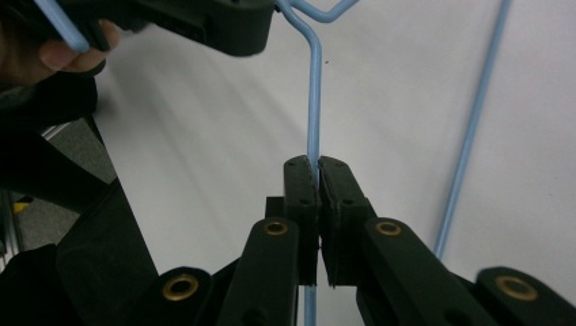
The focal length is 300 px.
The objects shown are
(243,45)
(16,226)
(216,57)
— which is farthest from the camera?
(16,226)

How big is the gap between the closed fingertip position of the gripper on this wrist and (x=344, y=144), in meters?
0.069

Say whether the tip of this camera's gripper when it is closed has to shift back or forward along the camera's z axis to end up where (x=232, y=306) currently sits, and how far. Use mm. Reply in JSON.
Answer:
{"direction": "back", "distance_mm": 69}

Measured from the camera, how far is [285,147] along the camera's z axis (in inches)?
7.25

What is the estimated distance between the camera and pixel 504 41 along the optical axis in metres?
0.170

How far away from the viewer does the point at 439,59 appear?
177mm

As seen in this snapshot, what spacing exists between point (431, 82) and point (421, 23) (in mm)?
44

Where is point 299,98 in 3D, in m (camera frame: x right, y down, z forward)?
(0.008, -0.042, 0.194)

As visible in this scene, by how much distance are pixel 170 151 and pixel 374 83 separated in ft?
0.472

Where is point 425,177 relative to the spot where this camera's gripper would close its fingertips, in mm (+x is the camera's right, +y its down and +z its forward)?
(65, 1, 44)

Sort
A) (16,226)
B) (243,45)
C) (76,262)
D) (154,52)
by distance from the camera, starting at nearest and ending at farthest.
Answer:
(243,45) → (154,52) → (76,262) → (16,226)

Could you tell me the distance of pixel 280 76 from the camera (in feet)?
0.668

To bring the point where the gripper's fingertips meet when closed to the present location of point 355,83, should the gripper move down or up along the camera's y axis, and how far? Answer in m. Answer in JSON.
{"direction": "up", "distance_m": 0.057}

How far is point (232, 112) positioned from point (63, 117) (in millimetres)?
133

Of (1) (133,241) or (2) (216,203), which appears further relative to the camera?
(1) (133,241)

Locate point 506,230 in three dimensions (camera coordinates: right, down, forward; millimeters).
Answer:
(104, 32, 139)

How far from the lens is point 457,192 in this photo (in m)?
0.150

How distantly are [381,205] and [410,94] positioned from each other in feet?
0.228

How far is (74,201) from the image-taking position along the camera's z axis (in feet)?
1.410

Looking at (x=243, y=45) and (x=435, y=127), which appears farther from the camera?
(x=435, y=127)

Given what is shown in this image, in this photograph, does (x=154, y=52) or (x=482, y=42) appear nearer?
(x=482, y=42)

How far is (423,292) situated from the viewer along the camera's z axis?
0.046 metres

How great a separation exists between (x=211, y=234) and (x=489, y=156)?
0.523 feet

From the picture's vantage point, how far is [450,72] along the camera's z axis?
17.2 cm

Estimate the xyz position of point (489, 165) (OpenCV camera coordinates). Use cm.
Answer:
(10.4, 0.1, 15.0)

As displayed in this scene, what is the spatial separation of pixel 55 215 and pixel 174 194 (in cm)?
123.4

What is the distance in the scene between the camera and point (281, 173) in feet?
0.588
